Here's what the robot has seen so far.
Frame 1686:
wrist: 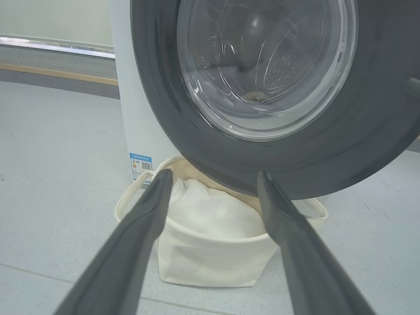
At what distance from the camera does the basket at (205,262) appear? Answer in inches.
16.8 in
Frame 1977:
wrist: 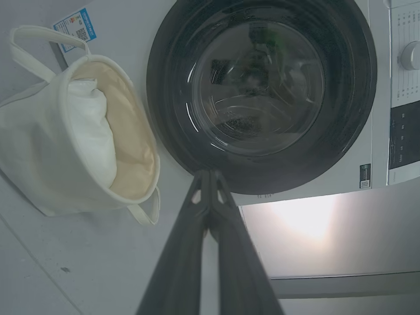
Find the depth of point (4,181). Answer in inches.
16.3 in
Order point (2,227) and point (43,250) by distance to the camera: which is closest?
point (2,227)
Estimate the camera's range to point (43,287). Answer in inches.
18.0 in
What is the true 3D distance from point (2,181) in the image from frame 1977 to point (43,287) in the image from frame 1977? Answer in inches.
9.4 in
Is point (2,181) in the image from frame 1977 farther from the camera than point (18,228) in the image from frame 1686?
nope
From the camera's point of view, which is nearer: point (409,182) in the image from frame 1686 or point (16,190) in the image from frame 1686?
point (16,190) in the image from frame 1686
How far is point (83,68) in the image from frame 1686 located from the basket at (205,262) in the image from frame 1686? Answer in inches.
53.0 in
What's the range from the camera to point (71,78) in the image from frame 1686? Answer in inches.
50.7 in
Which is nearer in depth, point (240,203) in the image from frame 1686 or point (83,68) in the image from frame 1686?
point (240,203) in the image from frame 1686
